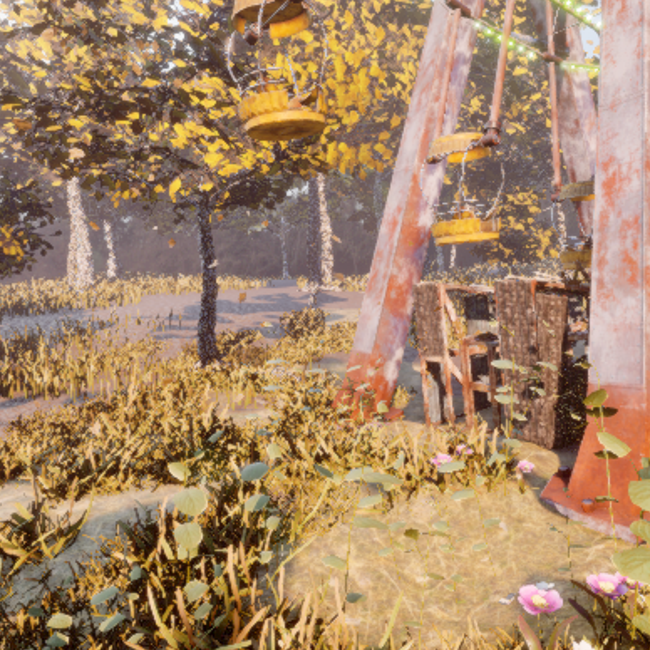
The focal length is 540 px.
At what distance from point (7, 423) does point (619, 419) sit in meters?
17.9

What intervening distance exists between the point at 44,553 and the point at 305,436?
551 centimetres

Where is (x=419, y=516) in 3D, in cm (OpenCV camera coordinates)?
(173, 338, 988)

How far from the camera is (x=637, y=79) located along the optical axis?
33.6 ft

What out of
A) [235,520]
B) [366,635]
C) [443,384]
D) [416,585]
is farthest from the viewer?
[443,384]

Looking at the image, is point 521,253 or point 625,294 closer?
point 625,294

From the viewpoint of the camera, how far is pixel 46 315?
3777cm

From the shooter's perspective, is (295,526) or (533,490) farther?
(533,490)

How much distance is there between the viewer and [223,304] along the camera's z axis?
40.8 m

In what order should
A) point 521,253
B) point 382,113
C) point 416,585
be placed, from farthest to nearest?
point 382,113 > point 521,253 > point 416,585

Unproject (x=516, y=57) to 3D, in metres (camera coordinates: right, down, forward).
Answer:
(15.77, -21.95, 40.86)

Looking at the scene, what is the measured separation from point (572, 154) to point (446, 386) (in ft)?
43.7

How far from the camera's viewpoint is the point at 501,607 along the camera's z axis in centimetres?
765

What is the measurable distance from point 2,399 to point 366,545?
1726cm

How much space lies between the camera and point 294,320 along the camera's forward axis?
32420 mm

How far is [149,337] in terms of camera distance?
1173 inches

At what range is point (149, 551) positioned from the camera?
866 cm

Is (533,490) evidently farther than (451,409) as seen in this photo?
No

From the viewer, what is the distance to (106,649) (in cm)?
681

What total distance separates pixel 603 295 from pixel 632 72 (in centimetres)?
485

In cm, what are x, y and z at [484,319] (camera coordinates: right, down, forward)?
(505, -22, 1653)

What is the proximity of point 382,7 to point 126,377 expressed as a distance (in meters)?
32.0

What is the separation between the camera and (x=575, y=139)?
20887 mm
